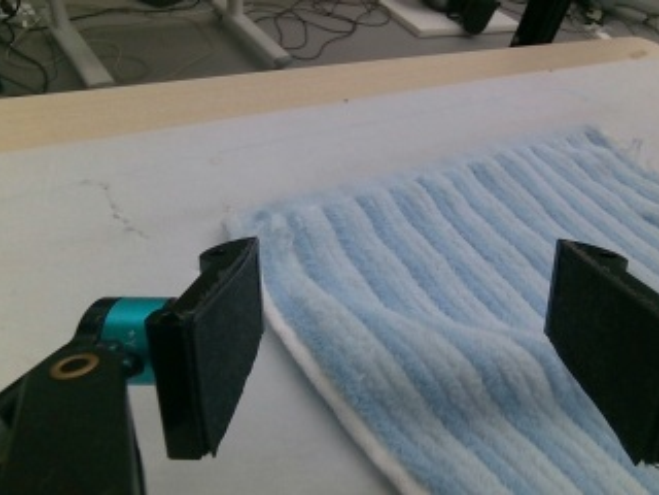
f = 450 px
the striped blue towel @ <503, 271> depth estimate - 19.3 cm
the white mat @ <81, 217> distance to camera - 18.2 cm
lens-to-pixel <357, 267> distance - 18.4 cm
pixel <169, 110> depth from viewpoint - 25.3 cm
closest between pixel <503, 403> and pixel <219, 116> - pixel <503, 403>
pixel <15, 283> to pixel <316, 448> depth separation - 2.5 cm
camera-to-pixel <246, 475> distance - 12.6 cm
